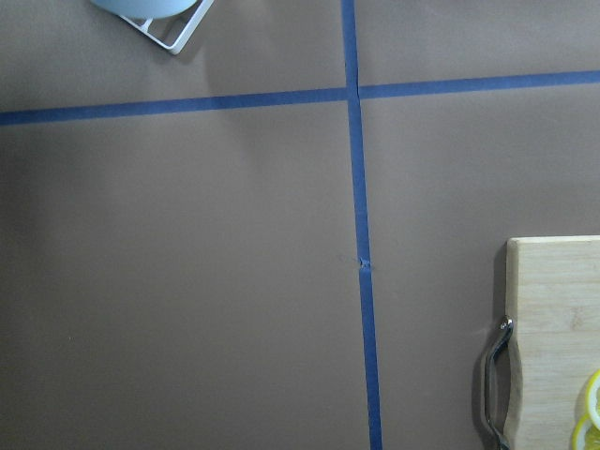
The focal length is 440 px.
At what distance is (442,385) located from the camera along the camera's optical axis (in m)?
0.356

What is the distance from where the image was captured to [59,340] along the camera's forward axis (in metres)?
0.345

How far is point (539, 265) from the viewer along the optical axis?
33.5 cm

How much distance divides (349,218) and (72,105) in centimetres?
22.9

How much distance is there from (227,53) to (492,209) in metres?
0.239

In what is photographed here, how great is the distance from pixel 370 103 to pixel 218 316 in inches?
8.07

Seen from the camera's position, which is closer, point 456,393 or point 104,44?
point 104,44

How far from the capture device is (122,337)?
0.346 m

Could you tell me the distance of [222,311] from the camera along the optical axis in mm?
347

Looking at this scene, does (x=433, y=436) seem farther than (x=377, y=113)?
Yes

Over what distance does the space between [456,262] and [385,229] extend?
6.3 cm

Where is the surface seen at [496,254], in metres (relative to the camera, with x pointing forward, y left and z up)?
(0.348, -0.157, -0.022)

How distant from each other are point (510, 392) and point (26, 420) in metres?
0.393

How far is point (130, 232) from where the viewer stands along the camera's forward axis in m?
0.340

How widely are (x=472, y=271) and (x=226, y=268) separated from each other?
0.642 feet

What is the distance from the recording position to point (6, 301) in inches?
13.43

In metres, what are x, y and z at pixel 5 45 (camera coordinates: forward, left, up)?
(0.326, 0.222, 0.137)

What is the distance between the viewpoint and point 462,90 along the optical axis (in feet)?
1.108

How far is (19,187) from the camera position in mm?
335

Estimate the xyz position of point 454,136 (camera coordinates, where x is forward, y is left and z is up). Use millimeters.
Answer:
(340, -120, 71)

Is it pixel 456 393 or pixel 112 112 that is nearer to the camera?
pixel 112 112
